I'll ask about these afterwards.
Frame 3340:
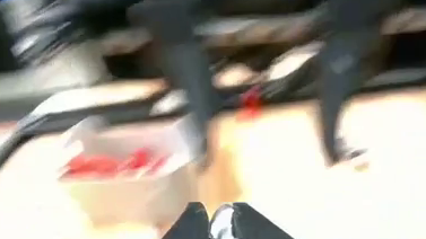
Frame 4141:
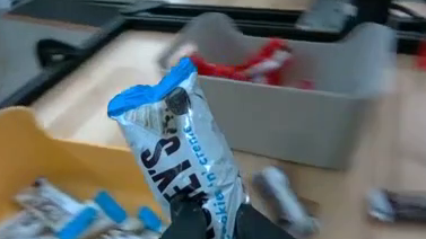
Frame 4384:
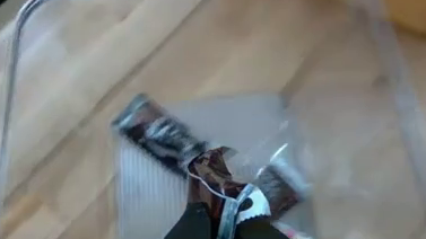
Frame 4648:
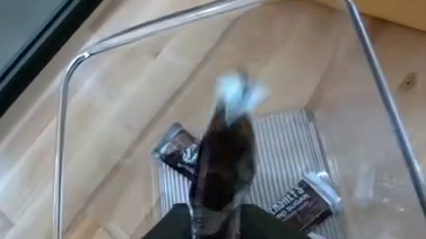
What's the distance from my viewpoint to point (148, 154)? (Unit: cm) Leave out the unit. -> 28.5
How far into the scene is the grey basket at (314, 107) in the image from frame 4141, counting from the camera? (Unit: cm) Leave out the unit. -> 29.0
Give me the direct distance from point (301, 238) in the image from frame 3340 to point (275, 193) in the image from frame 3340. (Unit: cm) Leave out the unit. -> 7.5
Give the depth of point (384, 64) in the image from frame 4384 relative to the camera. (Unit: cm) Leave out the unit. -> 26.1
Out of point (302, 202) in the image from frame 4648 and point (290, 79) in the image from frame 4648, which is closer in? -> point (302, 202) in the image from frame 4648
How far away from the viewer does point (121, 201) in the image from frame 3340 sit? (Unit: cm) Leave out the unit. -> 40.5
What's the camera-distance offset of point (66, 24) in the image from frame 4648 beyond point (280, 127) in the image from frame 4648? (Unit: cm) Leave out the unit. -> 8.1
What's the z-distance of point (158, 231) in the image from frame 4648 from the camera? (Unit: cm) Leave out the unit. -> 8.2
